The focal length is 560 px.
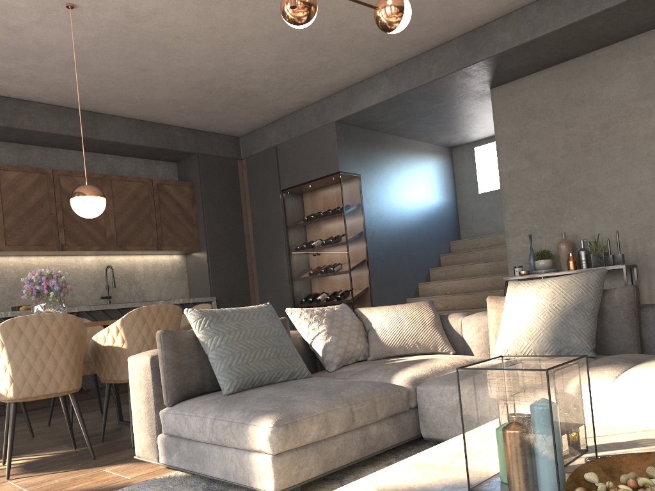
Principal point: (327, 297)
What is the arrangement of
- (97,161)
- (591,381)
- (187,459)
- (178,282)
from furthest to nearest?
1. (178,282)
2. (97,161)
3. (187,459)
4. (591,381)

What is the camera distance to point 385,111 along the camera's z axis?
6.14 m

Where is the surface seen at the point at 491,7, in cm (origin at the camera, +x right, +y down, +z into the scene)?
(136, -241, 469)

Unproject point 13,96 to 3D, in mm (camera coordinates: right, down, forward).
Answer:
(-3066, -1966, 5520)

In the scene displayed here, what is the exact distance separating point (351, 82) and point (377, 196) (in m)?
1.34

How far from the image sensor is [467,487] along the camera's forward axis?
121 centimetres

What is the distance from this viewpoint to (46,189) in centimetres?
585

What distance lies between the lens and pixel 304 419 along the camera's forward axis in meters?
2.16

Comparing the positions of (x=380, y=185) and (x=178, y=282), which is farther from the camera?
(x=178, y=282)

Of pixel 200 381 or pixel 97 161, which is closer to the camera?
pixel 200 381

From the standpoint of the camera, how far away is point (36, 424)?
4.55m

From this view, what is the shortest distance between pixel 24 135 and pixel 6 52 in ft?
4.19

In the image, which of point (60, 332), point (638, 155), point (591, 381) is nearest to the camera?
point (591, 381)

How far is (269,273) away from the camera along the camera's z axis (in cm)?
723

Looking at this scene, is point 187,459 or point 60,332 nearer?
point 187,459

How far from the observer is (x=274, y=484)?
2051 mm

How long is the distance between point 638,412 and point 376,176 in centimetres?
518

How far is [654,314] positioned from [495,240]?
15.6 feet

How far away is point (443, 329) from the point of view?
11.4ft

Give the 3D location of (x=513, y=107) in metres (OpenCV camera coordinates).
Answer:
(1.85, -1.89, 5.61)

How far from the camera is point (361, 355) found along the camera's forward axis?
3303mm

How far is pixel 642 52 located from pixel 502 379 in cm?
489

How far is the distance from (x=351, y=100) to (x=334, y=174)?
2.63ft
